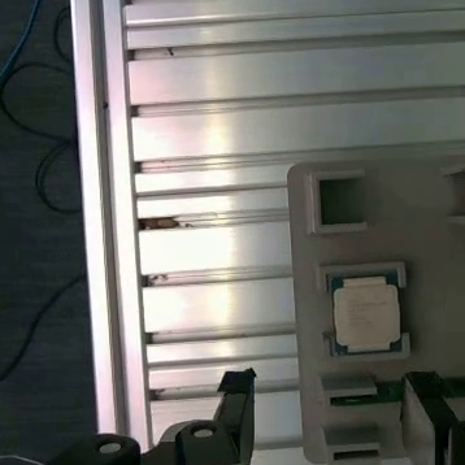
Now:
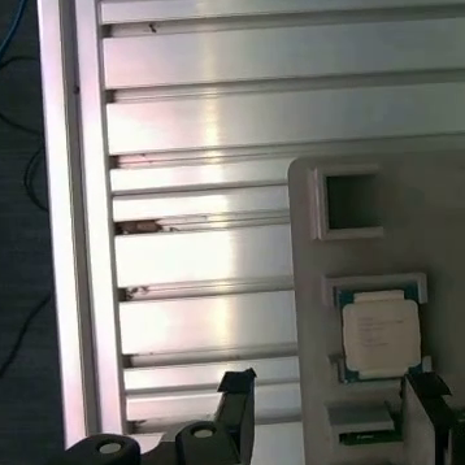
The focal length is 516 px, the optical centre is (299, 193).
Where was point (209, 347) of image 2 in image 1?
[219, 326]
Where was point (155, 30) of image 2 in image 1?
[172, 54]
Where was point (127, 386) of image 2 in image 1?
[150, 360]
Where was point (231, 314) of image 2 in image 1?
[238, 298]
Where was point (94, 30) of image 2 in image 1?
[120, 54]
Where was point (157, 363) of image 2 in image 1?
[175, 339]
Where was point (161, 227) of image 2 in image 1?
[178, 224]
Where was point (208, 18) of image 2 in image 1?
[219, 44]
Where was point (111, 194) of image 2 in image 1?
[135, 194]
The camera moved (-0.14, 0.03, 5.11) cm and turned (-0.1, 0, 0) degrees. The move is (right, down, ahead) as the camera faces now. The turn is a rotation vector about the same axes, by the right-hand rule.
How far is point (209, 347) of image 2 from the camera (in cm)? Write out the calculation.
Match in image 1: (219, 326)
Lens distortion: small
Corrected for the turn = (219, 326) rotated by (0.1, 0, 0) degrees = (219, 325)
Shift in y = 325 - 347 = -22 px
Pixels from centre = 325 - 193 = 132 px
Depth = (focal length * move down - pixels from centre * move ahead) / shift = (516 * 0.03 - 132 * 5.11) / (-22) = (15.48 - 674.52) / (-22) = -659.04 / (-22) = 30.0 cm
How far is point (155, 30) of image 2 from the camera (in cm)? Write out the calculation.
Match in image 1: (172, 54)
Lens distortion: small
Corrected for the turn = (172, 54) rotated by (0.1, 0, 0) degrees = (172, 53)
Shift in y = 53 - 30 = 23 px
Pixels from centre = 53 - 193 = -140 px
Depth = (focal length * move down - pixels from centre * move ahead) / shift = (516 * 0.03 - (-140) * 5.11) / 23 = (15.48 - (-715.4)) / 23 = 730.88 / 23 = 31.8 cm
